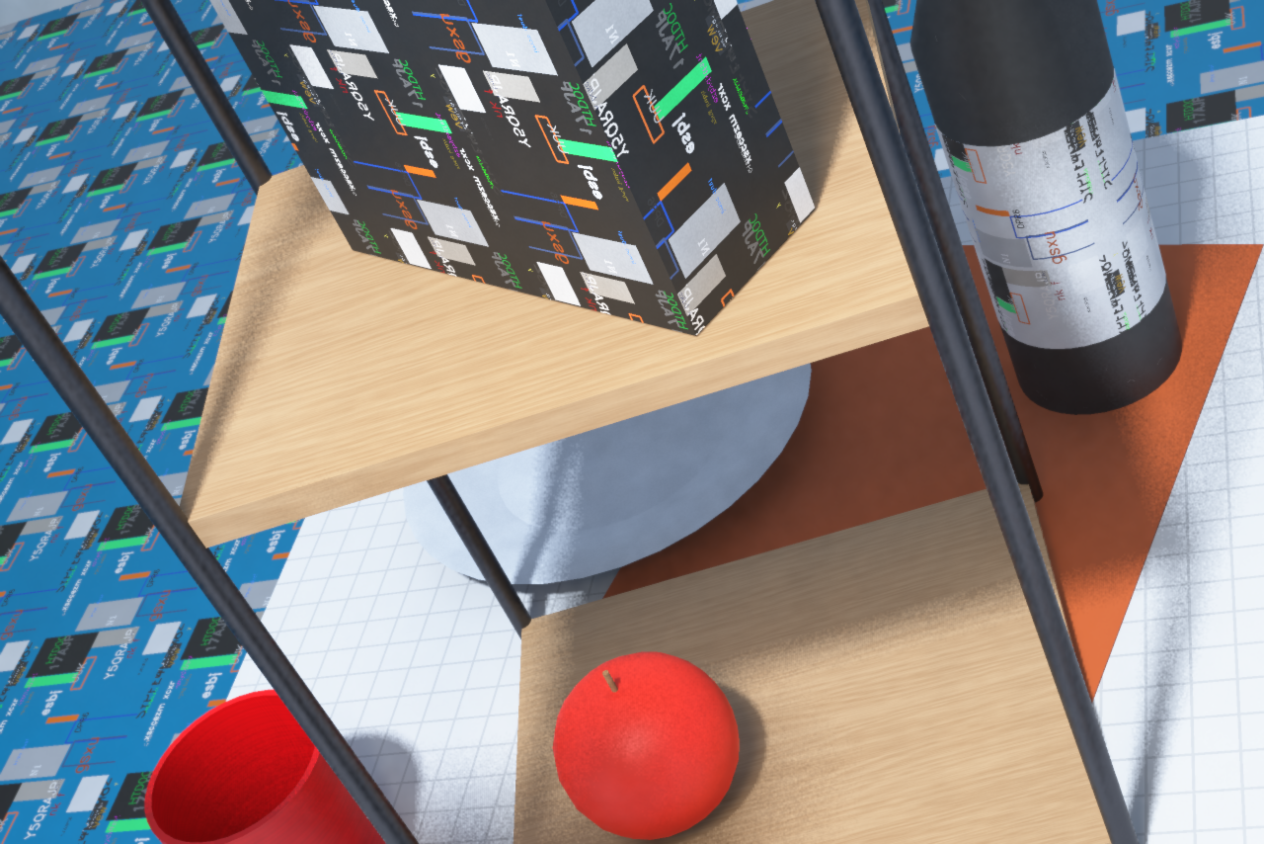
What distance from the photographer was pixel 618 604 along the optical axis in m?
0.870

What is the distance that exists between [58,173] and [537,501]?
2.470 m

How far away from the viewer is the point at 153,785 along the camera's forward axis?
30.90 inches

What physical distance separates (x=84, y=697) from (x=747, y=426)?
4.581 feet

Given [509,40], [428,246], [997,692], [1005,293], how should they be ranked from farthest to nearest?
[1005,293]
[997,692]
[428,246]
[509,40]

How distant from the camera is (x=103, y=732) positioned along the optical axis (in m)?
2.068

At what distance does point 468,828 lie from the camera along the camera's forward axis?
2.687 feet

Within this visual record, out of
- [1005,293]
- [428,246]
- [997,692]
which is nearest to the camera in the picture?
[428,246]

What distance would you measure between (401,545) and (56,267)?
6.996 feet

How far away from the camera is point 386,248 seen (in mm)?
647

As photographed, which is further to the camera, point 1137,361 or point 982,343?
point 1137,361

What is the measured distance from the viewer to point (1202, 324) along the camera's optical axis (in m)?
0.883

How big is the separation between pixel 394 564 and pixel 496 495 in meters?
0.062

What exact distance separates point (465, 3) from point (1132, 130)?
180.4cm

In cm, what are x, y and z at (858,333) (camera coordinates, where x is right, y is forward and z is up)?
(6.4, 54.0, 2.5)

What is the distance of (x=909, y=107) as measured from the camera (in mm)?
714

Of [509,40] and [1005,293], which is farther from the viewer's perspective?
[1005,293]

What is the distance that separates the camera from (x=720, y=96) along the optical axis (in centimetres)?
54.0

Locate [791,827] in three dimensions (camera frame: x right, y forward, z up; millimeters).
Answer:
(61, 740, -156)

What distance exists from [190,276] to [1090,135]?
215.5 cm

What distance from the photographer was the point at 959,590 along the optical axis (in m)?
0.800

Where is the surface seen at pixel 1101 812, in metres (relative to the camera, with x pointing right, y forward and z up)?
(0.163, 0.670, -0.136)

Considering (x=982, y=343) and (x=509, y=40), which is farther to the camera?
(x=982, y=343)
